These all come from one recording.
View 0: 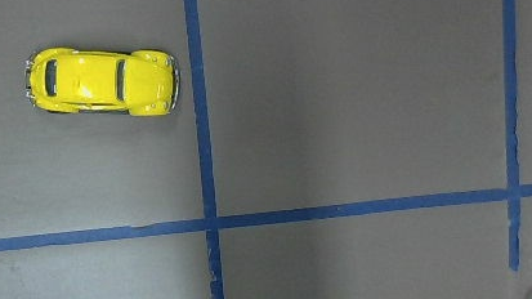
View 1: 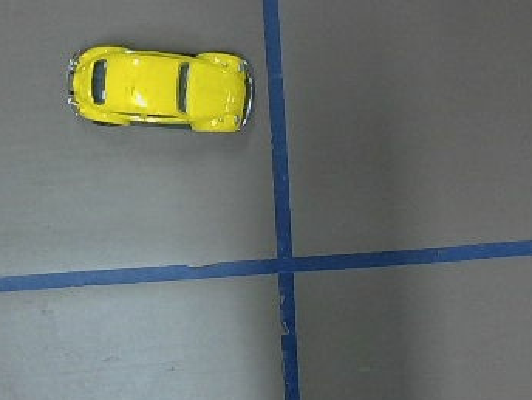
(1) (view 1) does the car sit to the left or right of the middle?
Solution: left
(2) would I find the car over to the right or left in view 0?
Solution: left
